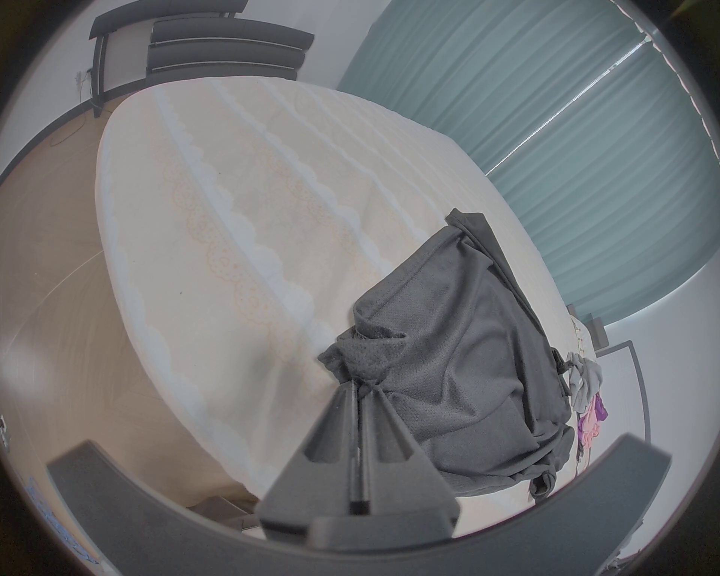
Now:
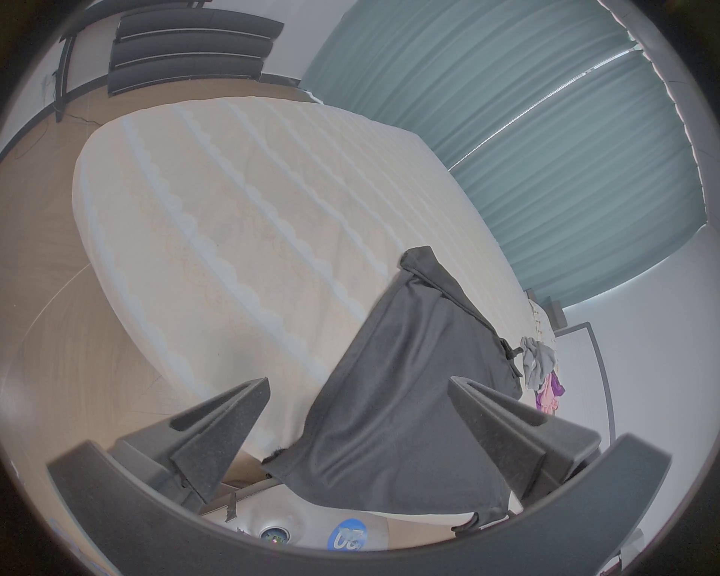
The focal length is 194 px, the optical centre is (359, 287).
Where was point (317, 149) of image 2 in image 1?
[348, 121]
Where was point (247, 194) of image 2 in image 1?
[266, 138]
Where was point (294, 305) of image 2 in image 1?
[303, 249]
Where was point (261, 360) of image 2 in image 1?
[239, 312]
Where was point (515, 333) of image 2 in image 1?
[560, 347]
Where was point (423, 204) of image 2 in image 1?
[463, 191]
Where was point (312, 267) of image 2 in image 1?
[334, 213]
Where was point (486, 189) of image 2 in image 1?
[524, 196]
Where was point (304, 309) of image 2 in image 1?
[316, 256]
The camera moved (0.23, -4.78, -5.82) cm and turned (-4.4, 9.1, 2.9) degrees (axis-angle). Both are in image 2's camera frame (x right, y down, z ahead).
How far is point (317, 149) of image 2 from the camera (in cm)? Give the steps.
In image 1: (348, 121)
Lens distortion: too large to triangulate
Depth ≈ 28.4 cm
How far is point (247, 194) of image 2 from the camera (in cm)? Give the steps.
In image 1: (266, 138)
Lens distortion: too large to triangulate
Depth ≈ 17.7 cm
